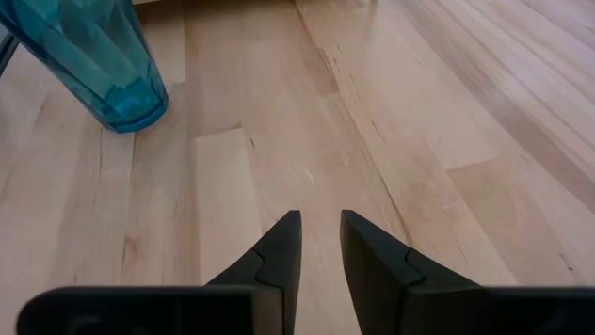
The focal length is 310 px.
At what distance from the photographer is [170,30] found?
351 mm

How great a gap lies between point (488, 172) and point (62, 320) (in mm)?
248

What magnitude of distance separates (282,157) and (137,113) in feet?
0.416

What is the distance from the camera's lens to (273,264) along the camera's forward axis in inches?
2.60

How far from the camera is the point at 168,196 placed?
0.219 metres

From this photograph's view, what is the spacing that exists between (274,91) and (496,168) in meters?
0.190

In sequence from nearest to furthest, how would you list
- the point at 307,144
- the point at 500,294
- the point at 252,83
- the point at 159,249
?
the point at 500,294
the point at 159,249
the point at 307,144
the point at 252,83

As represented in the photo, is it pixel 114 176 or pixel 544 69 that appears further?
pixel 544 69

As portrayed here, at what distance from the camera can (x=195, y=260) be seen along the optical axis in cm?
19.0

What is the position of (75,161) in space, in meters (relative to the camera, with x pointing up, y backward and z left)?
(0.005, -0.242, 0.178)

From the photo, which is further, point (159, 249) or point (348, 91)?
point (348, 91)

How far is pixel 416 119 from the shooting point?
0.253 meters

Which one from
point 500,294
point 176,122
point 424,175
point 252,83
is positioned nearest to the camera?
point 500,294

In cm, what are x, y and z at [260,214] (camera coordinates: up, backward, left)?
(-3.2, -20.7, 2.5)

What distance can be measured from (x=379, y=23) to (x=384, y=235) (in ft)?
1.049

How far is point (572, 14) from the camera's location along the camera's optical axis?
0.335 meters

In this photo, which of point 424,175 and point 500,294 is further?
point 424,175

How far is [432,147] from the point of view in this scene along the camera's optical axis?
0.771 feet

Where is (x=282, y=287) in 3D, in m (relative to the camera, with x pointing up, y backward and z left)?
(-0.024, -0.062, 0.003)

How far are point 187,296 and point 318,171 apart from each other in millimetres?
195

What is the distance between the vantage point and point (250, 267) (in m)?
0.064

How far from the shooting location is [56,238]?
203 mm

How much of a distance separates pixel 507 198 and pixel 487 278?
0.062m
